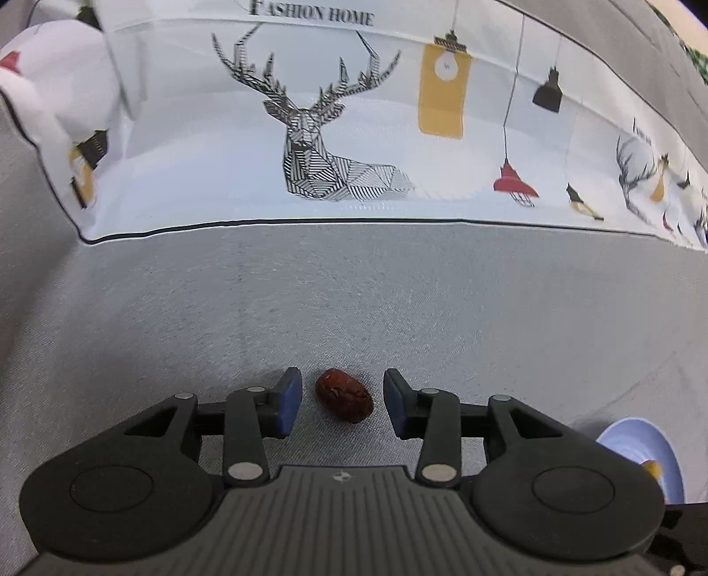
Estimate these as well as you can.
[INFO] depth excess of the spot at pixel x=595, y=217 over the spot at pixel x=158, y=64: 16.7 cm
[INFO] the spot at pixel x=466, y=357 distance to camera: 20.7 cm
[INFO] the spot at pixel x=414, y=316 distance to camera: 21.8 cm
